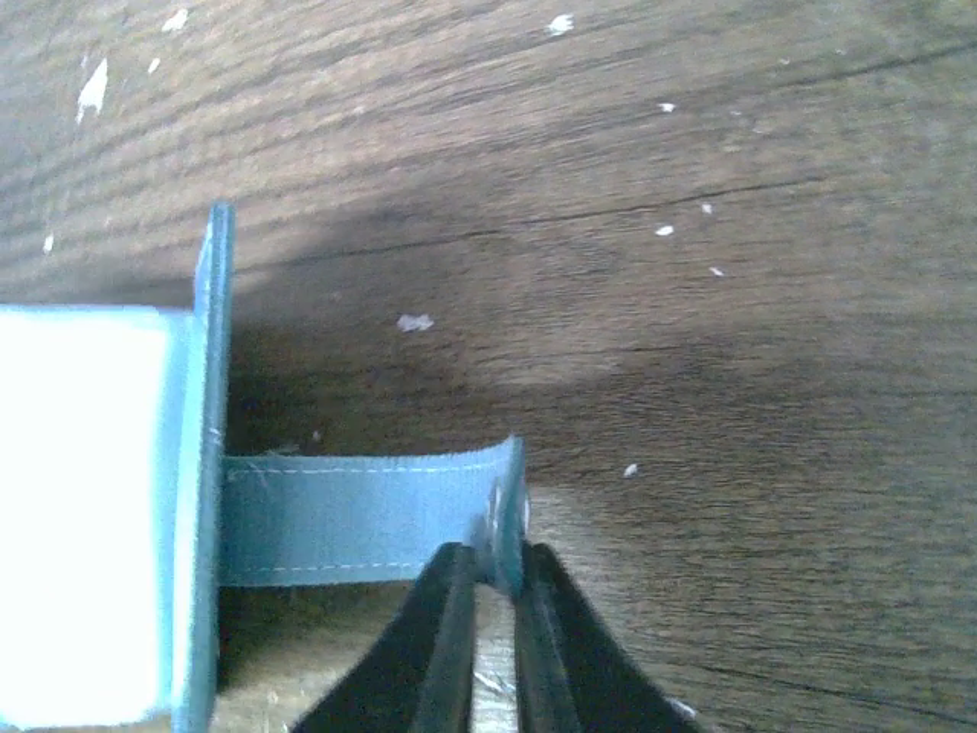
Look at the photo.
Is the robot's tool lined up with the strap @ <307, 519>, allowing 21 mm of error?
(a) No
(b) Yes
a

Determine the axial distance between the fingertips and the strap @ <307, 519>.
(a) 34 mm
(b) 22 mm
a

